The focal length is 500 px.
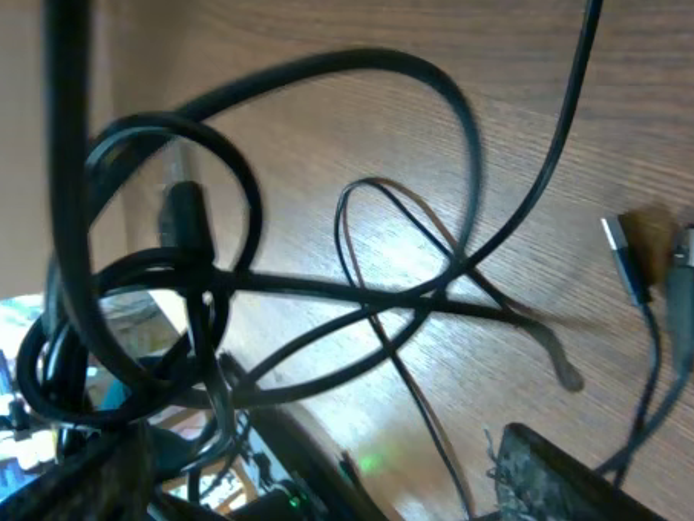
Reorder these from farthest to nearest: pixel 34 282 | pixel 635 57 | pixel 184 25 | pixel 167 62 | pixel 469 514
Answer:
pixel 34 282, pixel 167 62, pixel 184 25, pixel 469 514, pixel 635 57

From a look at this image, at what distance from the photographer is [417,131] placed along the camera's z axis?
26.4cm

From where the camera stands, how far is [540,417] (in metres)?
0.240

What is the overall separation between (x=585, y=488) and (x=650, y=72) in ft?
0.530

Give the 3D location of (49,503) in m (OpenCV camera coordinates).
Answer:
(-0.037, 0.030, 0.060)

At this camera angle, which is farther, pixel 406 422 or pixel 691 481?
pixel 406 422

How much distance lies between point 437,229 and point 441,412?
0.109m

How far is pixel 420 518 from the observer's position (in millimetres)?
329

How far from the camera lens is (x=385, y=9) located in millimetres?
264

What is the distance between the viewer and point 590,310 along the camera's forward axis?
20.9cm

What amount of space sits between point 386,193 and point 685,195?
0.151 meters

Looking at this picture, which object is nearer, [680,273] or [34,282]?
[680,273]

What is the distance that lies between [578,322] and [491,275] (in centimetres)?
4.6

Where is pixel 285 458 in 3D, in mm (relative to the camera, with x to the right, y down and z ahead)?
(-53, 171, 425)

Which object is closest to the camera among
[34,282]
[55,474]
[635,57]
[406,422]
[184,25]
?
[55,474]

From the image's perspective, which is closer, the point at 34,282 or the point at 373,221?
the point at 373,221

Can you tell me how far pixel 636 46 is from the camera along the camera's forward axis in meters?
0.177

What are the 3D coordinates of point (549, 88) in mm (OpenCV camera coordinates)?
(82, -70, 204)

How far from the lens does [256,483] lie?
17.99 inches

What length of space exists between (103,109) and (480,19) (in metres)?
0.627

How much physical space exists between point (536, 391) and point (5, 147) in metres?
0.696

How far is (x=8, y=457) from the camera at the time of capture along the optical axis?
7.440 feet

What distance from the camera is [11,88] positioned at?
607mm
